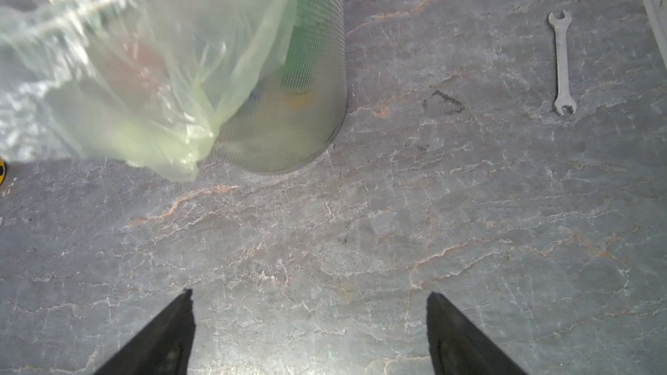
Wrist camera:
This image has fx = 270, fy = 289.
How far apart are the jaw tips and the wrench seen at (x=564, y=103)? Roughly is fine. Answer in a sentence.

The Euclidean distance from the gripper fingertips to the wrench seen at (x=564, y=103) is 0.38 m.

